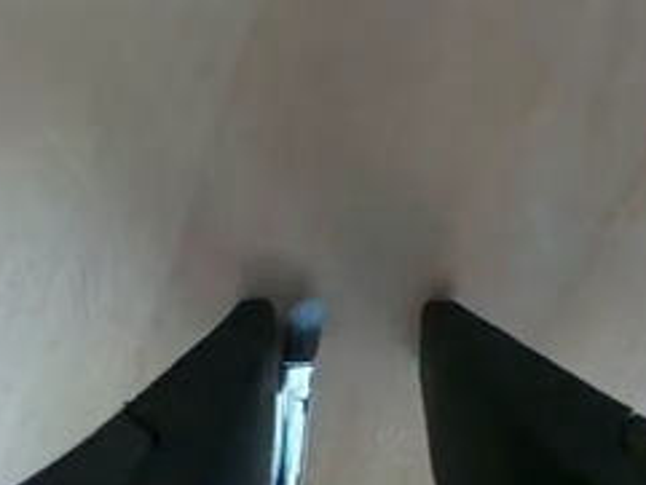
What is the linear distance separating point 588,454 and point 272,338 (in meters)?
0.04

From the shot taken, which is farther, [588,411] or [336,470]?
[336,470]

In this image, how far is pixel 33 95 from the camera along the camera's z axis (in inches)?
3.11

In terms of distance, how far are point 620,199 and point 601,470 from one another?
33 millimetres

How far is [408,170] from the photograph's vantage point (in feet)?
0.28

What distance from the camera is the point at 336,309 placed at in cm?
9.6

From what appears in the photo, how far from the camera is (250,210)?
0.288ft

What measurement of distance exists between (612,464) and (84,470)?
3.9cm

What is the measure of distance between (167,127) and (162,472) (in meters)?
0.03

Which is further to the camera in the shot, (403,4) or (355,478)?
(355,478)

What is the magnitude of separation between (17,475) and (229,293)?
1.54 inches

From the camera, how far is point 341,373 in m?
0.10

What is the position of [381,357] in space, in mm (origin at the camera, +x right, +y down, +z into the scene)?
(6, 13, 100)

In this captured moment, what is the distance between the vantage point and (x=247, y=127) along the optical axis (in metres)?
0.08

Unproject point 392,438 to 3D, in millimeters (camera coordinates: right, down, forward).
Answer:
(8, 24, 108)

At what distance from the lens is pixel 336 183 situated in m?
0.09

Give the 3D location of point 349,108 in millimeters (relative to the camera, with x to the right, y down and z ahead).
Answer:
(2, -13, 82)

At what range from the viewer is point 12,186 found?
8.4cm

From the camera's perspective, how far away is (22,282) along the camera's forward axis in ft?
0.30
